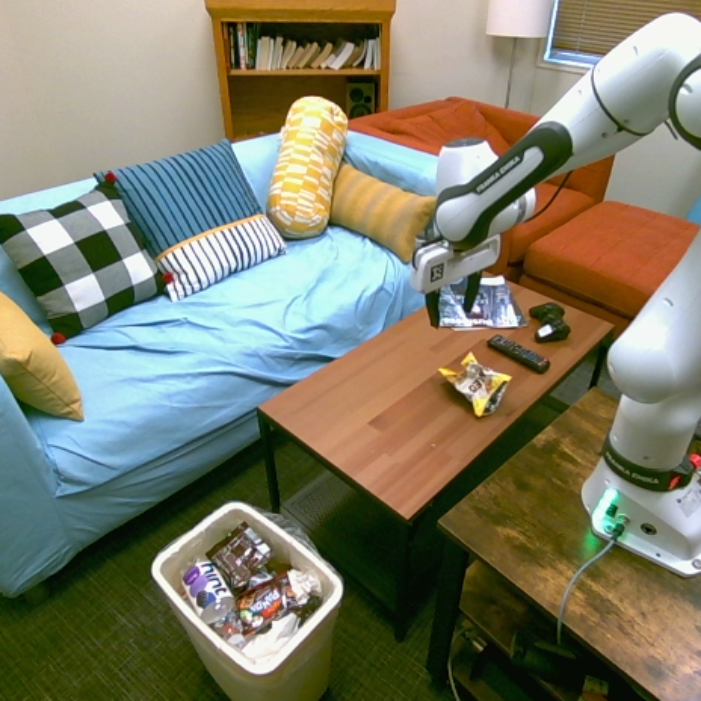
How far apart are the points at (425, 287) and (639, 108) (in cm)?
45.8
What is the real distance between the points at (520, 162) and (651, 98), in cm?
16.8
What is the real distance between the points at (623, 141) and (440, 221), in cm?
27.3
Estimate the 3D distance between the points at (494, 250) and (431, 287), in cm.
16.0
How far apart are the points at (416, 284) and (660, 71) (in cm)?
50.6
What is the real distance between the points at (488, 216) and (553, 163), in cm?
12.2
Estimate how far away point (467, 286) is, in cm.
116.9
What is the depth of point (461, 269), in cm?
109.8
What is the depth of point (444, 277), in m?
1.079
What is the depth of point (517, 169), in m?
0.798
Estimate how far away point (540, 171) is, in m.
0.780
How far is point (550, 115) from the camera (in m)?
0.765
